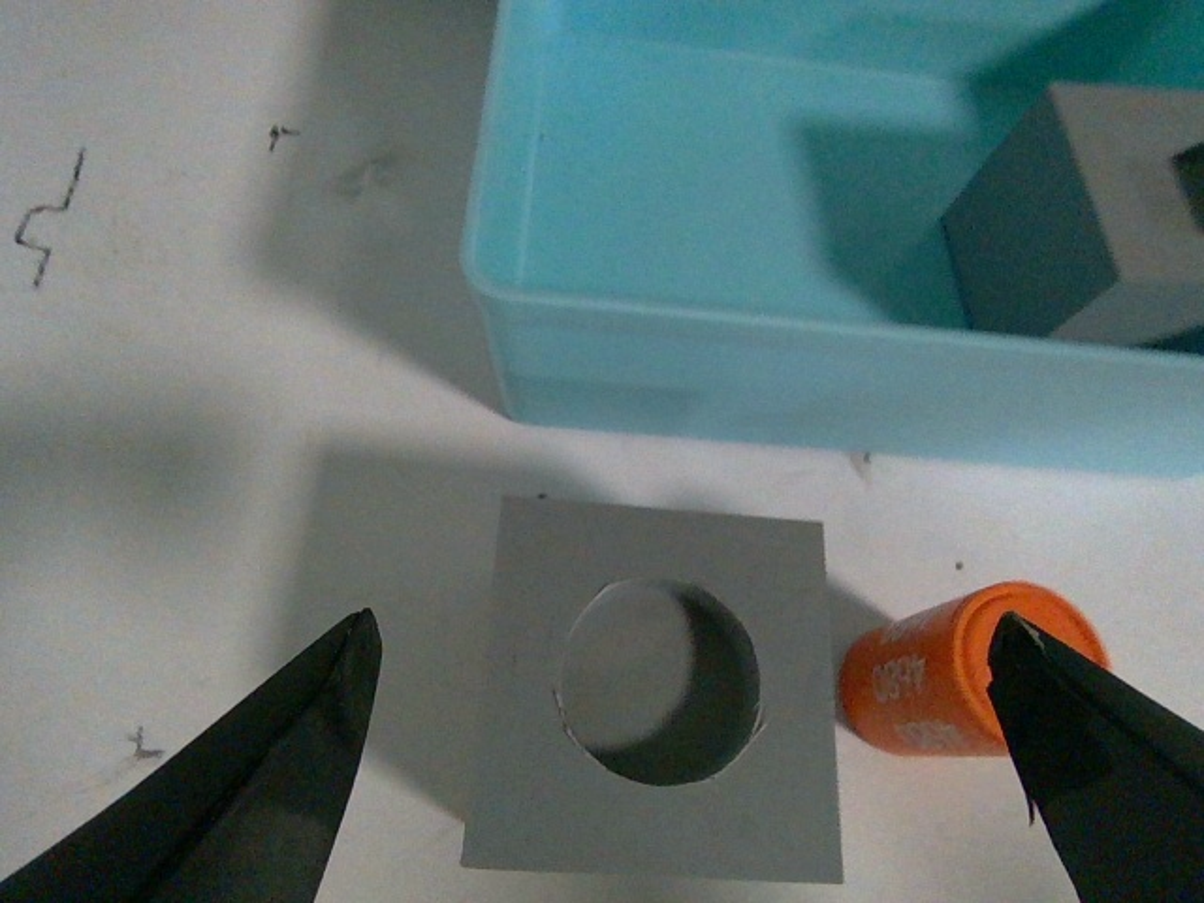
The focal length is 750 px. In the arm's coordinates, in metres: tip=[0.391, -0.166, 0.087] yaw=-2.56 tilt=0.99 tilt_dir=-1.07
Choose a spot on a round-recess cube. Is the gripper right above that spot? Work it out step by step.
Round-recess cube: pixel (546, 751)
Where the gripper would land: (581, 719)
Offset right in the picture ≈ -0.009 m
Offset up in the picture ≈ -0.008 m
Picture right, in the arm's axes = (cos(yaw), sin(yaw)) = (cos(-2.56), sin(-2.56)) = (-0.836, -0.549)
Picture up, in the arm's axes = (-sin(yaw), cos(yaw)) = (0.549, -0.836)
Move = offset right · picture right + offset up · picture up = -0.009 · (-0.836, -0.549) + (-0.008) · (0.549, -0.836) = (0.003, 0.012) m
Goal = tip + move = (0.391, -0.166) + (0.003, 0.012) = (0.394, -0.154) m
Distance to move = √(0.003² + 0.012²) = 0.012 m
Lined up (within 0.02 m)? 0.012 < 0.02, so yes
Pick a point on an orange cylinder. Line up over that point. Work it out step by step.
Orange cylinder: pixel (934, 681)
Where the gripper would land: (581, 719)
Offset right in the picture ≈ 0.096 m
Offset up in the picture ≈ 0.013 m
Picture right, in the arm's axes = (cos(yaw), sin(yaw)) = (cos(-2.56), sin(-2.56)) = (-0.836, -0.549)
Picture up, in the arm's axes = (-sin(yaw), cos(yaw)) = (0.549, -0.836)
Move = offset right · picture right + offset up · picture up = 0.096 · (-0.836, -0.549) + 0.013 · (0.549, -0.836) = (-0.073, -0.064) m
Goal = tip + move = (0.391, -0.166) + (-0.073, -0.064) = (0.318, -0.230) m
Distance to move = √((-0.073)² + (-0.064)²) = 0.097 m
Lined up to begin with (within 0.02 m)? 0.097 ≥ 0.02, so no
